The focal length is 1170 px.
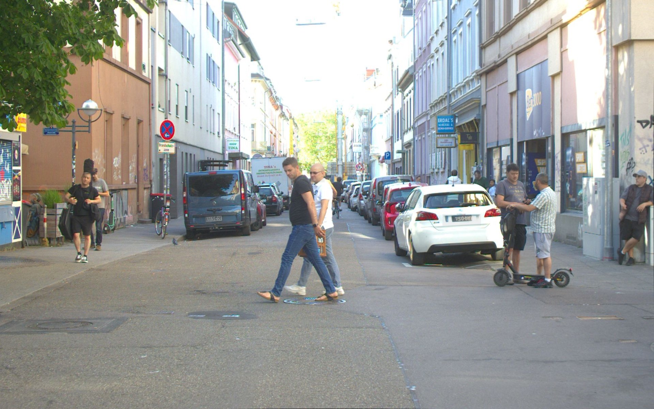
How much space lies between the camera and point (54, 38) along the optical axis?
19.8 metres

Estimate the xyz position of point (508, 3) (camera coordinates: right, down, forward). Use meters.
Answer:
(5.62, -5.98, 35.75)

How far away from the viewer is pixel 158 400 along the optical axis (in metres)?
8.21

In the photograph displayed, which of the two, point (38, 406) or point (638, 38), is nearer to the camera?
point (38, 406)

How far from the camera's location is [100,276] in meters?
18.5

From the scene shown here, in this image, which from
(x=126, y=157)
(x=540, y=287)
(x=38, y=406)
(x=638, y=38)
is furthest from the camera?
(x=126, y=157)

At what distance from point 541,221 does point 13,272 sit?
836cm

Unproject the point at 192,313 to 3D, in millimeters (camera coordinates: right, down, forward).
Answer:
(-1538, 1308, 13556)

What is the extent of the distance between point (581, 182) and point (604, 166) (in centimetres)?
202

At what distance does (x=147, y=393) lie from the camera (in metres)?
8.45

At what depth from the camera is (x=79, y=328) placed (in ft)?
39.8

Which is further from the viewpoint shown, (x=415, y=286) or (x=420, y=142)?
(x=420, y=142)

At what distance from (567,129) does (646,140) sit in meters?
6.67

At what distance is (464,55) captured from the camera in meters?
48.3

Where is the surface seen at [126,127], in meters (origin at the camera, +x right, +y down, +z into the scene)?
(-6.07, -2.20, 35.74)

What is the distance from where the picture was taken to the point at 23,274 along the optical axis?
59.9ft

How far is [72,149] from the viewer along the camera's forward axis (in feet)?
106

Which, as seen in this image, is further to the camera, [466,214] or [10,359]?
[466,214]

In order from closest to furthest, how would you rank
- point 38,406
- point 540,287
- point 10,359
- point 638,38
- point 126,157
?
point 38,406, point 10,359, point 540,287, point 638,38, point 126,157

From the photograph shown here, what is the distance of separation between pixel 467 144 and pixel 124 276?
31973 mm

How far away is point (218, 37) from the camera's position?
213 ft

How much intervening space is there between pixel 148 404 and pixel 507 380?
283 centimetres

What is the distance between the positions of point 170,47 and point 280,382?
37791 mm
